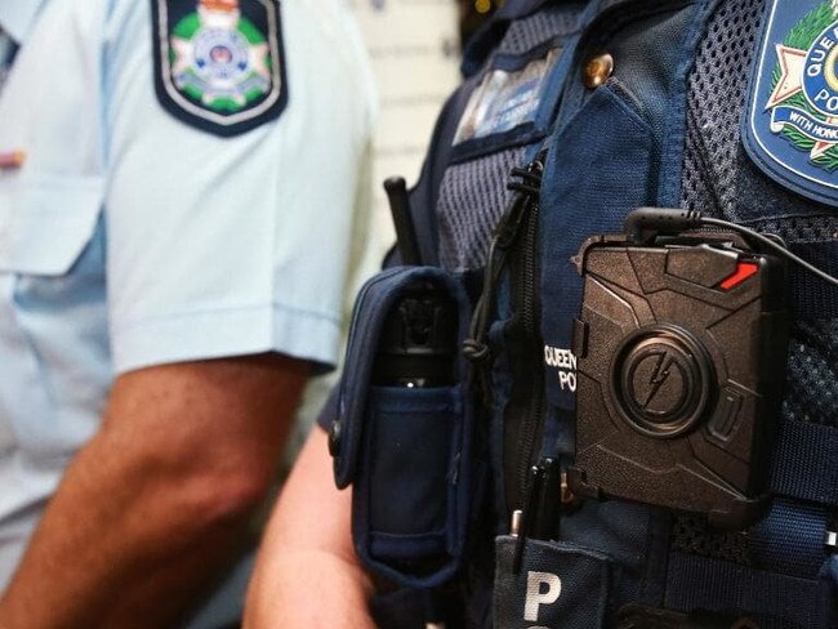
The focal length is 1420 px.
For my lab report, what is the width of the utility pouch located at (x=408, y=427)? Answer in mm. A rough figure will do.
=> 53
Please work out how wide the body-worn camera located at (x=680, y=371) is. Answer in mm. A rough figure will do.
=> 62
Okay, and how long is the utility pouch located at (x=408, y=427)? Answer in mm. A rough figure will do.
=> 120
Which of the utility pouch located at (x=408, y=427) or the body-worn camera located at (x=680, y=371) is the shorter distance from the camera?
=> body-worn camera
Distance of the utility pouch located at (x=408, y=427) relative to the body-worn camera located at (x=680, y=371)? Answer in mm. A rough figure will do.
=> 138
